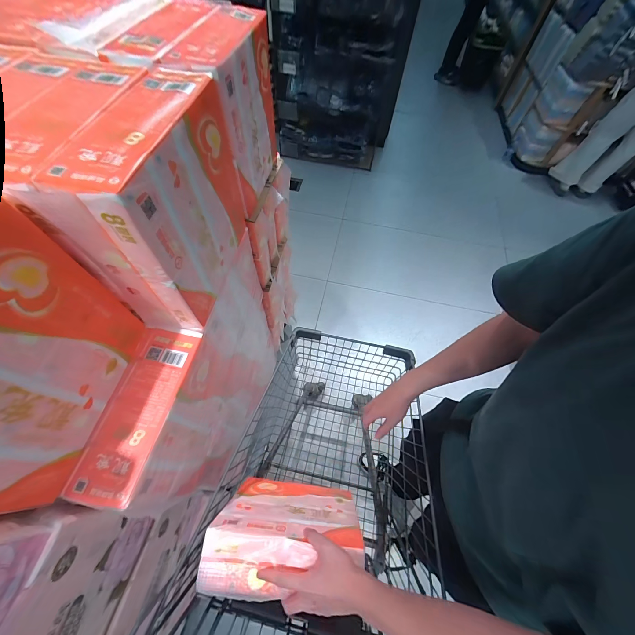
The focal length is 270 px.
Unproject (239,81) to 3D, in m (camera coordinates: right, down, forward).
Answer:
(-0.135, -0.411, 0.475)

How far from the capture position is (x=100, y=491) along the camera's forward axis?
1.264ft

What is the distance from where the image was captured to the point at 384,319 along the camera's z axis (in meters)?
1.678

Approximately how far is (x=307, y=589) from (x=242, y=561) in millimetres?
124

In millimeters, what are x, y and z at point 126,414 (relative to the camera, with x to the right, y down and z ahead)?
(-305, 156, 436)

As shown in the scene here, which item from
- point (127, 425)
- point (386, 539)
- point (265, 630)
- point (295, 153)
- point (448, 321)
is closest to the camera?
point (127, 425)

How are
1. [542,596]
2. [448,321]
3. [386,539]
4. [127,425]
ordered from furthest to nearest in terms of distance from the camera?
[448,321] → [386,539] → [127,425] → [542,596]

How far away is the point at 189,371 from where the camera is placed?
485 millimetres

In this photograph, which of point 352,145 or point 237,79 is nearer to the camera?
point 237,79

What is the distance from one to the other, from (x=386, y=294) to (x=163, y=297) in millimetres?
1510

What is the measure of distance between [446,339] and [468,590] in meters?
1.287

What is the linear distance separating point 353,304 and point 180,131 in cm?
146.0

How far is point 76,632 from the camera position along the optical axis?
1.420ft

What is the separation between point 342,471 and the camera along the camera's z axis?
0.874m

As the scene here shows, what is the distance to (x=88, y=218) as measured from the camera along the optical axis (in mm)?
289

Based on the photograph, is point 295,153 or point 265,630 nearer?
point 265,630

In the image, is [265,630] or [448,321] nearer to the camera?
[265,630]

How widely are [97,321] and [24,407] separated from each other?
128mm

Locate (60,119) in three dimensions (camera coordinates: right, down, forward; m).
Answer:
(-0.300, -0.231, 0.318)

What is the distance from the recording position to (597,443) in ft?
0.746

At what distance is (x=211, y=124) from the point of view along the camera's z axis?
0.417 meters

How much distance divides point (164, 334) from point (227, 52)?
0.471m

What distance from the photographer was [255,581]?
18.13 inches
